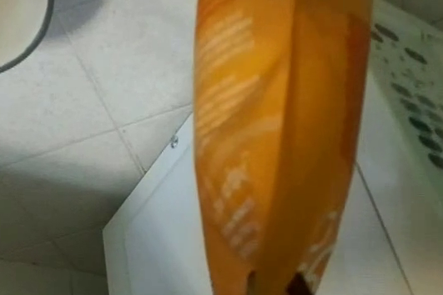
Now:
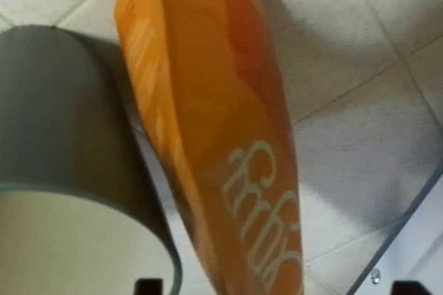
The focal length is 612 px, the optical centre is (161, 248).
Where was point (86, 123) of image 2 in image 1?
out of view
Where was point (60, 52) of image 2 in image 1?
out of view
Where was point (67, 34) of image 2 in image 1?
out of view
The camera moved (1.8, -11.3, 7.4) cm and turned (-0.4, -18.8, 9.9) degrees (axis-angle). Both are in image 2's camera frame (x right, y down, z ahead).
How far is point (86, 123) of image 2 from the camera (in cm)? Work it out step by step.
Match in image 1: out of view, so can't triangulate
Depth by eye ≈ 19.3 cm
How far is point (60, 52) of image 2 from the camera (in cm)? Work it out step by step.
Match in image 1: out of view, so can't triangulate
Depth by eye ≈ 22.2 cm
